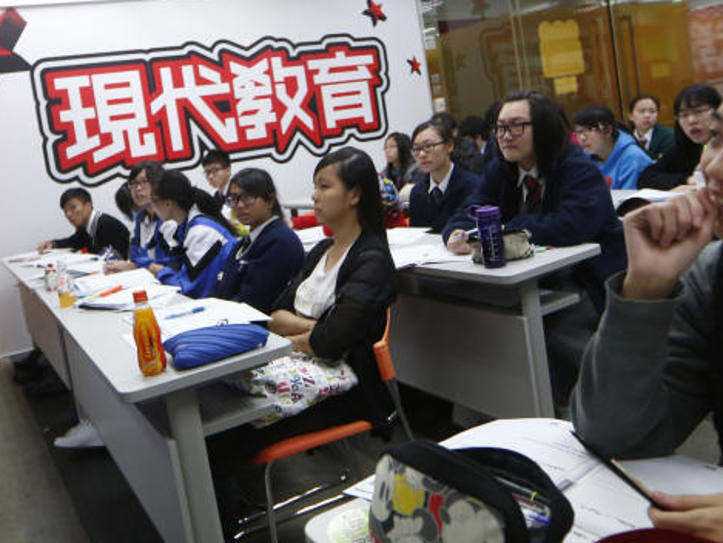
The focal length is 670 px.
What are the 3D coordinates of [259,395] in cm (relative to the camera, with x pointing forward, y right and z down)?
(192, -30, 35)

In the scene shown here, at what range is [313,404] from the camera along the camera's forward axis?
2.01 m

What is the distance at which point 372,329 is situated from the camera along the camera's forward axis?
211 centimetres

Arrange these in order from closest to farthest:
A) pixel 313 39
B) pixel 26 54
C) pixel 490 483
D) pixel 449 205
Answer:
pixel 490 483
pixel 449 205
pixel 26 54
pixel 313 39

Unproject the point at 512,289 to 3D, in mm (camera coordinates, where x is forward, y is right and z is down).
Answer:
(2701, 568, 55)

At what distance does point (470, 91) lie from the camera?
6.99m

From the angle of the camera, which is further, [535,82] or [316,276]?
[535,82]

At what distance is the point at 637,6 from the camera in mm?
6646

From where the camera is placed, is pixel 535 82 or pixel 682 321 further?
pixel 535 82

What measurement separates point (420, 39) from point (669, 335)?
6.38 m

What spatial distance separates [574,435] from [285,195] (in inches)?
211

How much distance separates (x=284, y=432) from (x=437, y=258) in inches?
43.6

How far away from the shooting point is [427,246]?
315 centimetres

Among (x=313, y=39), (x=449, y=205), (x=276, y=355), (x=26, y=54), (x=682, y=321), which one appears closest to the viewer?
(x=682, y=321)

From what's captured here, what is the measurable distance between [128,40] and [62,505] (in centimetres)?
400

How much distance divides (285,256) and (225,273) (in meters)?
0.38

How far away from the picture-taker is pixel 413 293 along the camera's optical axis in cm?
302

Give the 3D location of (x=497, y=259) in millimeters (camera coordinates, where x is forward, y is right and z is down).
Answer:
(2459, 468, -52)

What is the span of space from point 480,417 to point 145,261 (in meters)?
2.19

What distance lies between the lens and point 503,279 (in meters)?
2.35

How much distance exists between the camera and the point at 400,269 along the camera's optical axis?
8.99 ft

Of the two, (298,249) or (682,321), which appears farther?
(298,249)

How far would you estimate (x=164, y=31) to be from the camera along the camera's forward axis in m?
5.49
